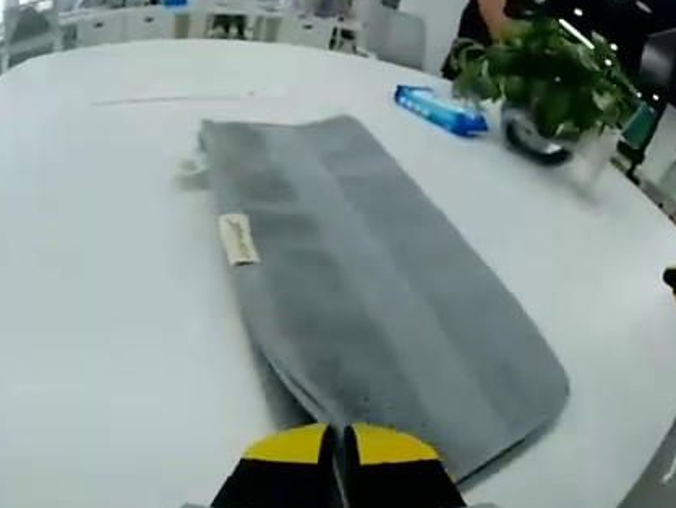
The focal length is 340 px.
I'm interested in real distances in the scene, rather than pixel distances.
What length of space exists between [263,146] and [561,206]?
0.459 metres

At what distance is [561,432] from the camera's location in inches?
6.54

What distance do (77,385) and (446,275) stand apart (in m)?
0.232

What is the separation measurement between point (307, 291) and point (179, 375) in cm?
8.1

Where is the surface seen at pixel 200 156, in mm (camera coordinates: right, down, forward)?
(-129, -94, 299)

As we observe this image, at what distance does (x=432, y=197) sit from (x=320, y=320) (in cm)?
22.0

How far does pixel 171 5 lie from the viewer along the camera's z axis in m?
2.173

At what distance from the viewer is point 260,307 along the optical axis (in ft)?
0.559

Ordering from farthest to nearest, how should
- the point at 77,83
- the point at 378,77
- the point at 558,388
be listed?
the point at 378,77 → the point at 77,83 → the point at 558,388

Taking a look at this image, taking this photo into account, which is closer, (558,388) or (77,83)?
(558,388)

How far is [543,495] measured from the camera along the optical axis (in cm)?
13.2

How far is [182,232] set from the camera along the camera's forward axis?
0.218m

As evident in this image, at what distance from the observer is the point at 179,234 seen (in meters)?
0.216

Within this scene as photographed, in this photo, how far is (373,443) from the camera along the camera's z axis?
0.298 feet

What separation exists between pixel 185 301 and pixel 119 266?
54 millimetres

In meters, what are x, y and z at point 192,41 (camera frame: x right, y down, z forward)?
(-0.407, -0.616, 0.785)

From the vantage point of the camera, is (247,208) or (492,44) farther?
(492,44)

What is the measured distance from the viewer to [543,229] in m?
0.374

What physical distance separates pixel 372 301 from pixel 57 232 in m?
0.226

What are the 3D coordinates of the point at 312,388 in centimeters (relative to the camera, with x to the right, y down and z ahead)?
(-1.1, 5.9, 14.4)

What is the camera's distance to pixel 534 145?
0.576 metres

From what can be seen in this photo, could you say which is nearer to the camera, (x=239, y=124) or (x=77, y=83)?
(x=239, y=124)

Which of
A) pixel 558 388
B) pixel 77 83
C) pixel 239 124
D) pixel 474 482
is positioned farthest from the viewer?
pixel 77 83
